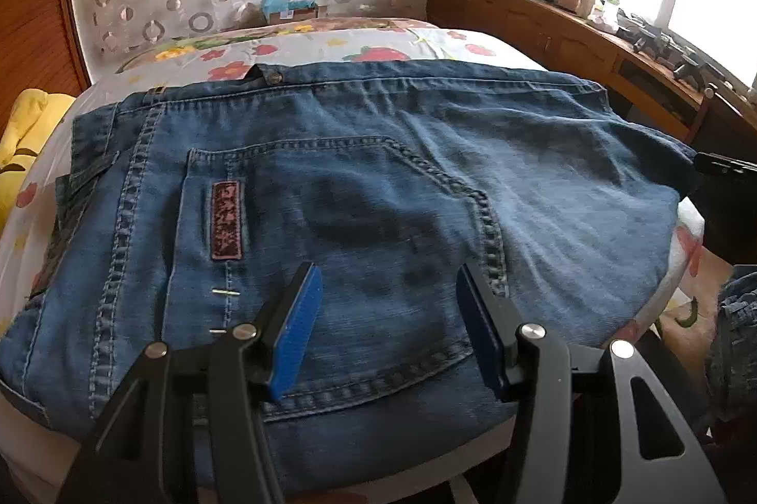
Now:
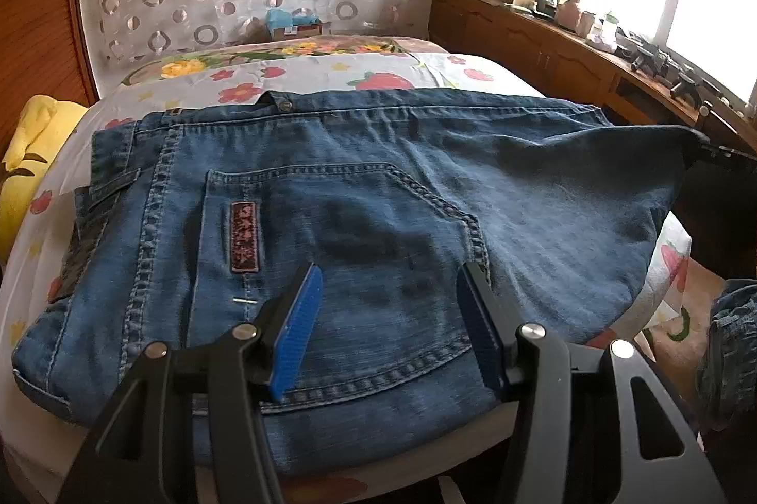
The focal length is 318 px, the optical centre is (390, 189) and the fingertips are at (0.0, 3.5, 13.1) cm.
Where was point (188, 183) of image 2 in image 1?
[168, 163]
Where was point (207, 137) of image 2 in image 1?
[191, 114]
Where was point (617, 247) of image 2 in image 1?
[637, 226]
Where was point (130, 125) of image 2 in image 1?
[111, 107]
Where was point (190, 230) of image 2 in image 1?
[169, 214]
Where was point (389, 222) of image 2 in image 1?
[388, 200]
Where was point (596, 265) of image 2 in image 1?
[619, 244]
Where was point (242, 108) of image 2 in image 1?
[228, 83]
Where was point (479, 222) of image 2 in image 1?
[489, 199]
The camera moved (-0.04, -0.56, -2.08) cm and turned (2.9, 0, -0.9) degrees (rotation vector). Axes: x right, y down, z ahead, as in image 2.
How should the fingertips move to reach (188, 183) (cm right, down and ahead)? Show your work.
Same point in image 1: (168, 163)
Lens distortion: too large to triangulate
Depth by eye ≈ 17.5 cm
Right of the camera ≈ -13.0 cm
Down from the camera ≈ -0.4 cm
Offset = (right, down, depth) - fingertips = (-13.0, -0.4, 17.5) - (0.0, 3.5, 13.1) = (-13.0, -3.9, 4.4) cm
If I closed now, would that point be between the fingertips? no
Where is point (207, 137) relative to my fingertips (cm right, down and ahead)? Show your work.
Same point in image 1: (191, 114)
Lens distortion: too large to triangulate
Depth by eye ≈ 20.5 cm
Right of the camera ≈ -13.5 cm
Down from the camera ≈ -3.8 cm
Offset = (right, down, depth) - fingertips = (-13.5, -3.8, 20.5) - (0.0, 3.5, 13.1) = (-13.5, -7.3, 7.4) cm
If I closed now, would that point be between the fingertips? no
